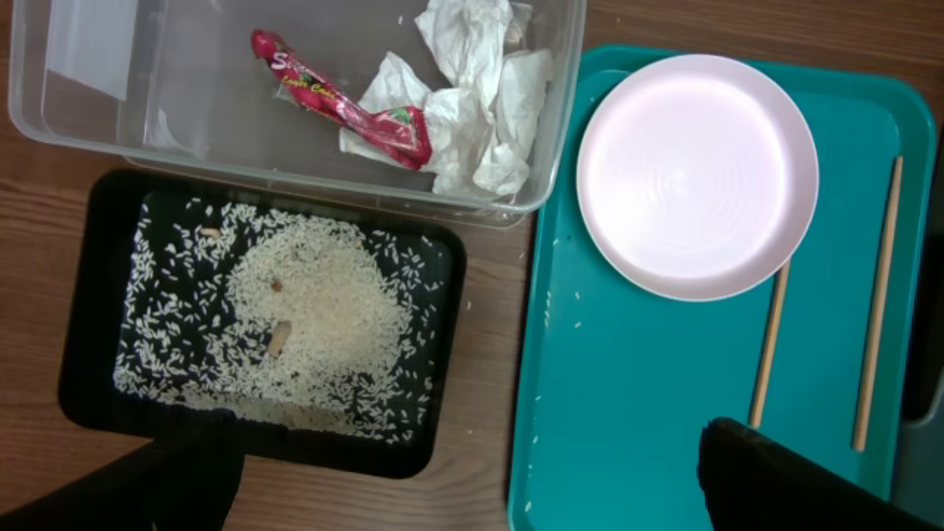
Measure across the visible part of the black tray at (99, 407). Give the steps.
Physical size: about 29.0 cm
Opposite edges: (75, 292), (449, 354)
Apparent size = sqrt((449 - 75)^2 + (354 - 292)^2) = 379 px
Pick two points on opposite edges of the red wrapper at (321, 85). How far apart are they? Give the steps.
Physical size: about 13.4 cm
Opposite edges: (252, 45), (431, 149)
Apparent size = sqrt((431 - 252)^2 + (149 - 45)^2) = 207 px
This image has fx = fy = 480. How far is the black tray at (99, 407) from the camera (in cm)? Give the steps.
Distance from the camera = focal length * physical size / apparent size = 480 * 29.0 / 379 = 36.7 cm
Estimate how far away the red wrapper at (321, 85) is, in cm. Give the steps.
Distance from the camera = focal length * physical size / apparent size = 480 * 13.4 / 207 = 31.1 cm
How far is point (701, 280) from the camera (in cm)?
38.2
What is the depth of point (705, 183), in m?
0.38
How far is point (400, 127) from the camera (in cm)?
34.3
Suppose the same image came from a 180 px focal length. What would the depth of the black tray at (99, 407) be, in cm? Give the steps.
Distance from the camera = focal length * physical size / apparent size = 180 * 29.0 / 379 = 13.8 cm
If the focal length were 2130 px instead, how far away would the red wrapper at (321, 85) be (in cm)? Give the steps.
Distance from the camera = focal length * physical size / apparent size = 2130 * 13.4 / 207 = 137.9 cm
